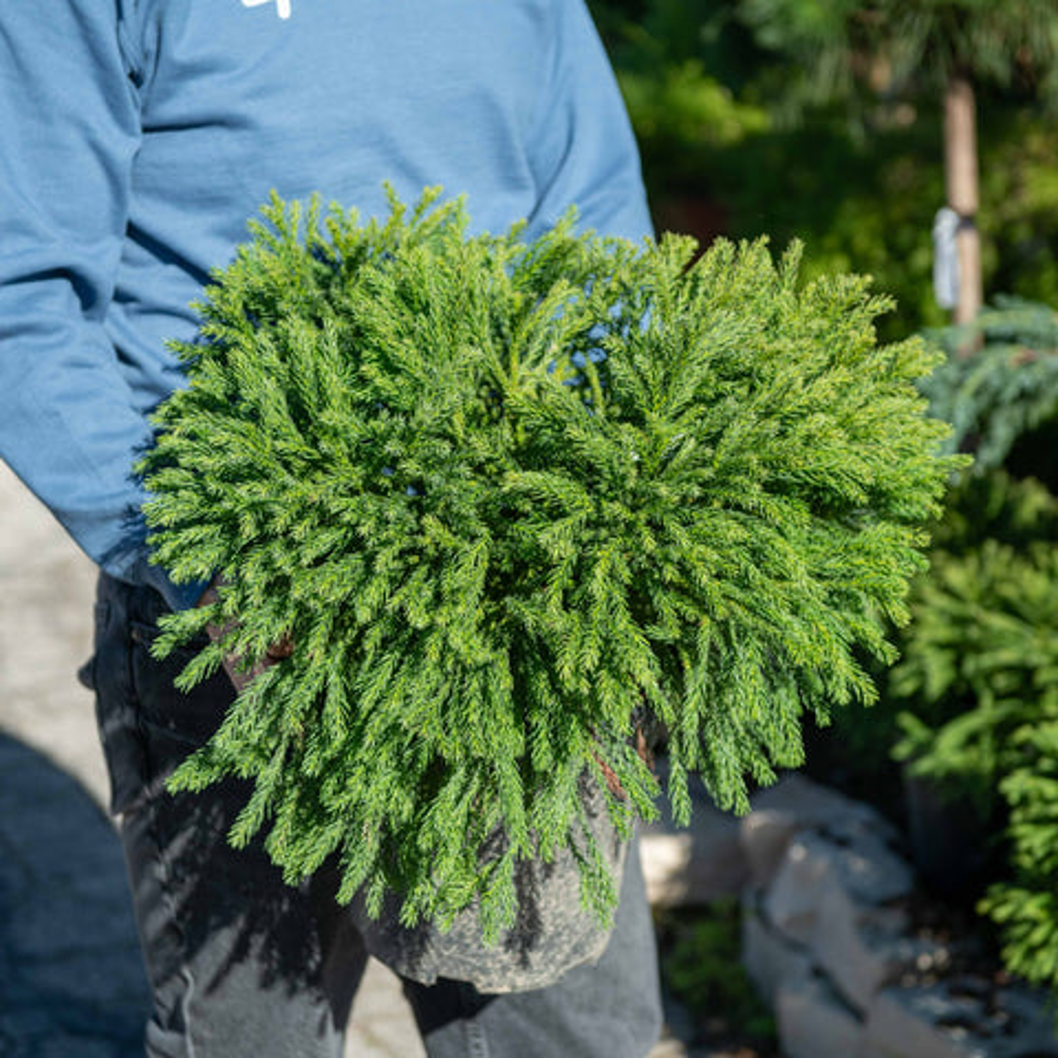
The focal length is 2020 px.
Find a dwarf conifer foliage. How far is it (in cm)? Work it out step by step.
Location: (527, 534)
Endpoints: (164, 627), (944, 428)
Apparent size = √((944 - 164)² + (627 - 428)²) = 805 px
Physical size ≈ 49.1 cm
Distance = focal length · physical size / apparent size = 2020 · 49.1 / 805 = 123.2 cm
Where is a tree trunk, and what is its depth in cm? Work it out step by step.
Location: (964, 190)
Endpoints: (957, 73), (968, 320)
Apparent size = √((968 - 957)² + (320 - 73)²) = 247 px
Physical size ≈ 28.7 cm
Distance = focal length · physical size / apparent size = 2020 · 28.7 / 247 = 234.7 cm
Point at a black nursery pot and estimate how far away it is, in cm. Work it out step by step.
Location: (944, 836)
Endpoints: (907, 765), (966, 891)
Apparent size = √((966 - 907)² + (891 - 765)²) = 139 px
Physical size ≈ 14.8 cm
Distance = focal length · physical size / apparent size = 2020 · 14.8 / 139 = 215.1 cm
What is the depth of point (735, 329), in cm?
123.2
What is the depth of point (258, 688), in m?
1.236
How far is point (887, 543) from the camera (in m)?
1.242
